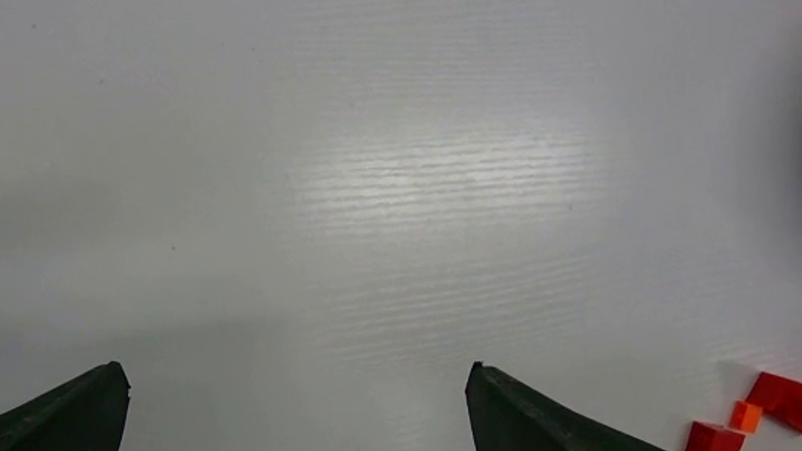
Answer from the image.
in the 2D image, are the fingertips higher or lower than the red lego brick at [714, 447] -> The fingertips are higher in the 2D image.
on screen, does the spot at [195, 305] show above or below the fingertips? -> The spot at [195, 305] appears above the fingertips in the shot.
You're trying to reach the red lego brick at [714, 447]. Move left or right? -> Easy: right.
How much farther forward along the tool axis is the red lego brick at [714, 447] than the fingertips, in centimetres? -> 5.9 cm or so.
